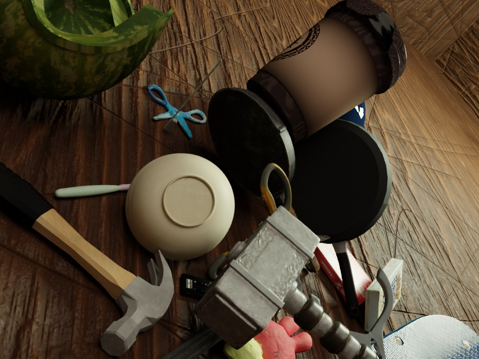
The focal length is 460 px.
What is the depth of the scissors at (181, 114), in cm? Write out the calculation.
Opposite edges: (147, 88), (206, 121)
Physical span parallel to the image plane ≈ 12.7 cm
Span in pixels = √((206 − 147)² + (121 − 88)²) = 68 px
Distance = focal length × physical span ÷ span in pixels = 460 × 12.7 ÷ 68 = 85.9 cm
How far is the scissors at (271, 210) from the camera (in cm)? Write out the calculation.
Opposite edges: (275, 163), (211, 280)
Physical span parallel to the image plane ≈ 20.2 cm
Span in pixels = √((275 − 211)² + (280 − 163)²) = 133 px
Distance = focal length × physical span ÷ span in pixels = 460 × 20.2 ÷ 133 = 69.9 cm
